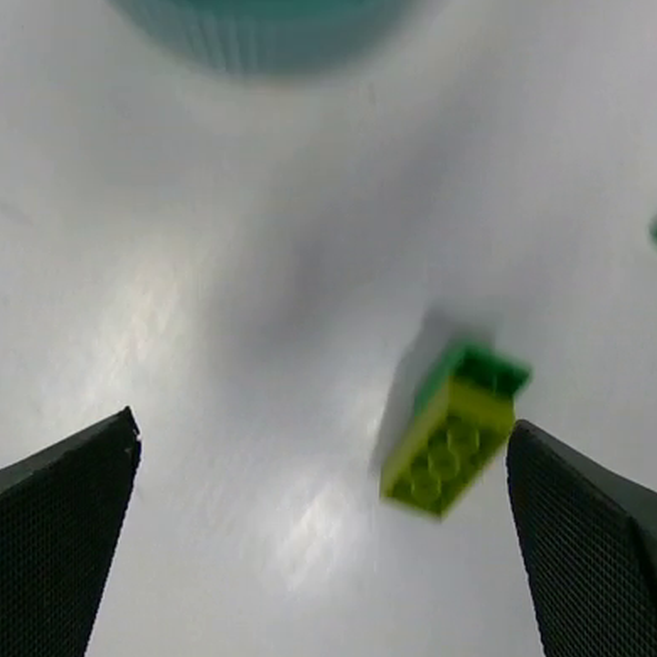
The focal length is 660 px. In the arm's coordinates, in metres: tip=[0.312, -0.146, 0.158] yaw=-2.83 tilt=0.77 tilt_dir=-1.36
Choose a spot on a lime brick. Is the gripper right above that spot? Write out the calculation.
Lime brick: pixel (457, 433)
Where the gripper would land: (299, 353)
Error right in the image ≈ 0.064 m
Error up in the image ≈ -0.029 m
Image right, in the arm's axes = (cos(yaw), sin(yaw)) = (cos(-2.83), sin(-2.83)) = (-0.952, -0.307)
Image up, in the arm's axes = (-sin(yaw), cos(yaw)) = (0.307, -0.952)
Move = error right · image right + error up · image up = 0.064 · (-0.952, -0.307) + (-0.029) · (0.307, -0.952) = (-0.070, 0.008) m
New position = tip + move = (0.312, -0.146) + (-0.070, 0.008) = (0.242, -0.138) m
Distance to move = √((-0.070)² + 0.008²) = 0.070 m
Lined up (within 0.02 m)? 0.070 ≥ 0.02, so no
